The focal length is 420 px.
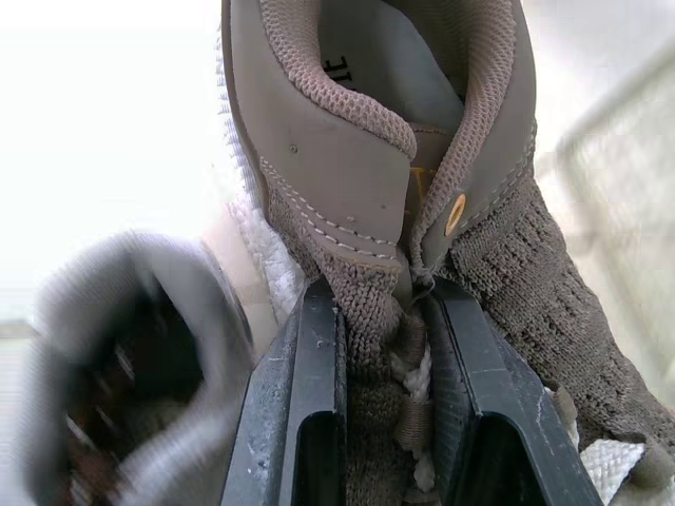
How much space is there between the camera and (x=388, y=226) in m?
0.075

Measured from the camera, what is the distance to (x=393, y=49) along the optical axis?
97 millimetres

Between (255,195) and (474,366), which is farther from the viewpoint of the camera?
(255,195)

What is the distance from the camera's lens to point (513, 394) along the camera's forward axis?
6.1 centimetres

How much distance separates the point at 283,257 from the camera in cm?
10.7

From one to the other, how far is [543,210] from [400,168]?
4.9cm

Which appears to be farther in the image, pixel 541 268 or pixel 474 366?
pixel 541 268

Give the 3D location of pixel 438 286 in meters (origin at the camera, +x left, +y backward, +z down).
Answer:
(-0.020, -0.082, 0.007)

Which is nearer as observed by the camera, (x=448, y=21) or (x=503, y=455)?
(x=503, y=455)

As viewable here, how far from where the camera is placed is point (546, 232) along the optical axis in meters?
0.101

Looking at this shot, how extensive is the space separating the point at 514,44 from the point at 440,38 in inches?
0.71

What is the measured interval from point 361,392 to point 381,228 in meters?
0.030

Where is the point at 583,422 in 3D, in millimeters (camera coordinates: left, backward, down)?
(-56, -93, 39)

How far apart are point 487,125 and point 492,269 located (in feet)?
0.112

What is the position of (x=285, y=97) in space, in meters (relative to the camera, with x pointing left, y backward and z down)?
(0.010, -0.074, -0.028)

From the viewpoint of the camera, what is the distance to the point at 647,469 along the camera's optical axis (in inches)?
3.39

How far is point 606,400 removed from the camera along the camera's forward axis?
94 millimetres

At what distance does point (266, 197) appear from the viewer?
0.304ft

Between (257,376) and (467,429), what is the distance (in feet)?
0.108

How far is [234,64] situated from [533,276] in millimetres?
81

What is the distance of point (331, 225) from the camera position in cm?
7.5
